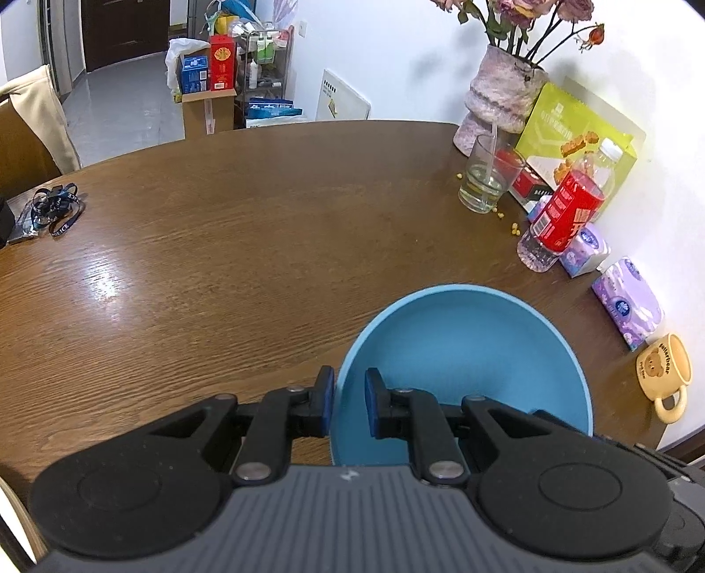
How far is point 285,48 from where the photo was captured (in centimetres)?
147.3

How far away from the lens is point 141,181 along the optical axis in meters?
0.396

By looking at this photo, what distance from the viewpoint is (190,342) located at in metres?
0.285

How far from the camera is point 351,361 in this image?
0.499ft

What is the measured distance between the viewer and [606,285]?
42.1 cm

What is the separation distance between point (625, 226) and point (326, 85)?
1.299 metres

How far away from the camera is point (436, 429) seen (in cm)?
7.7

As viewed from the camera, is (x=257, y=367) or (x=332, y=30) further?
(x=332, y=30)

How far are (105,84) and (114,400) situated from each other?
398.6cm

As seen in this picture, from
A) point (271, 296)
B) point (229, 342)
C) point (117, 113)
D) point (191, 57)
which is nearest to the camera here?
point (229, 342)

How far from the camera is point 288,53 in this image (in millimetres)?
1520

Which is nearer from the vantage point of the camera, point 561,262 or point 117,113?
point 561,262

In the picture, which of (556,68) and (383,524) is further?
(556,68)

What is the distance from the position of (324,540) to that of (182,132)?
2341mm

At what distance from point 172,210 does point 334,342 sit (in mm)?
272

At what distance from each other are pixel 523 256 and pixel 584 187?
0.151 meters

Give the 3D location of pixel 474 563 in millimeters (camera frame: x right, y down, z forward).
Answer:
(19, 41, 35)

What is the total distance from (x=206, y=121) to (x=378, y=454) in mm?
1953

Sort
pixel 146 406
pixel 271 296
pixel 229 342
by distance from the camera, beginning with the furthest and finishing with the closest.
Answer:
pixel 271 296, pixel 229 342, pixel 146 406

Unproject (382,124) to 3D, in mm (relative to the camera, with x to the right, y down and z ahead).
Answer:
(63, -347, 613)

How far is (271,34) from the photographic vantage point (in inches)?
54.19

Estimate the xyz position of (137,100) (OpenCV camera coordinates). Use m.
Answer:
(-1.865, -1.687, 2.048)

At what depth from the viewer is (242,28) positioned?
1335 millimetres
